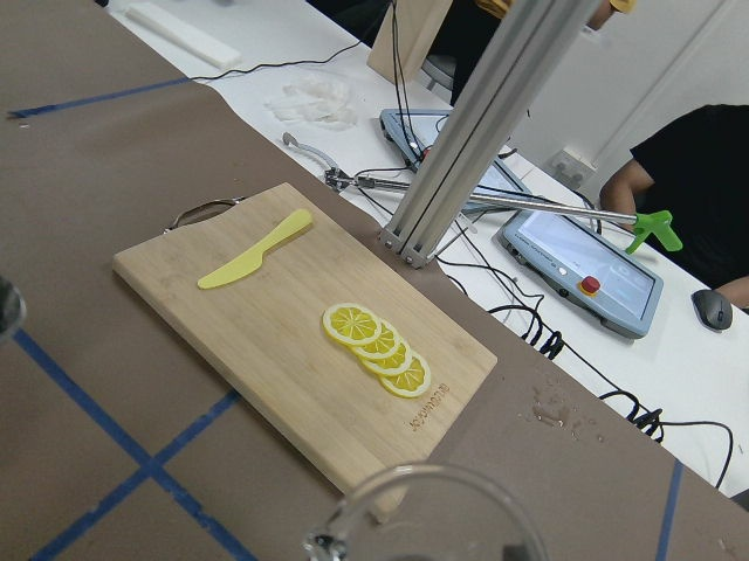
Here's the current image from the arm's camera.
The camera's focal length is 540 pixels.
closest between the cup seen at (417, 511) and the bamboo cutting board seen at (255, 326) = cup
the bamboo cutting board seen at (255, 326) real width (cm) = 32.1
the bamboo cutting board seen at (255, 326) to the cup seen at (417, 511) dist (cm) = 25.7
